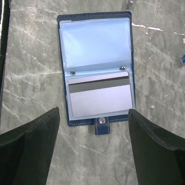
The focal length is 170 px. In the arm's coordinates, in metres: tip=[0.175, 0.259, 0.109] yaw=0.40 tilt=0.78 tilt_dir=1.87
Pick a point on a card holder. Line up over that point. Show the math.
Card holder: at (96, 69)
Going straight down, the gripper lands at: (90, 98)
Error right in the picture ~ 0.010 m
Error up in the picture ~ 0.041 m
Picture right, in the arm's axes = (cos(yaw), sin(yaw)) = (cos(0.40), sin(0.40)) = (0.921, 0.389)
Picture up, in the arm's axes = (-sin(yaw), cos(yaw)) = (-0.389, 0.921)
Move = error right * picture right + error up * picture up = 0.010 * (0.921, 0.389) + 0.041 * (-0.389, 0.921) = (-0.007, 0.042) m
Target = tip + move = (0.175, 0.259) + (-0.007, 0.042) = (0.168, 0.301) m
Length of the move = sqrt((-0.007)**2 + 0.042**2) = 0.043 m
Lined up before moving (within 0.02 m)? 0.043 >= 0.02, so no
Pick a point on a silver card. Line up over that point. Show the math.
Silver card: at (100, 96)
Going straight down, the gripper lands at: (90, 98)
Error right in the picture ~ 0.015 m
Error up in the picture ~ 0.004 m
Picture right, in the arm's axes = (cos(yaw), sin(yaw)) = (cos(0.40), sin(0.40)) = (0.921, 0.389)
Picture up, in the arm's axes = (-sin(yaw), cos(yaw)) = (-0.389, 0.921)
Move = error right * picture right + error up * picture up = 0.015 * (0.921, 0.389) + 0.004 * (-0.389, 0.921) = (0.012, 0.010) m
Target = tip + move = (0.175, 0.259) + (0.012, 0.010) = (0.187, 0.269) m
Length of the move = sqrt(0.012**2 + 0.010**2) = 0.016 m
Lined up before moving (within 0.02 m)? 0.016 < 0.02, so yes
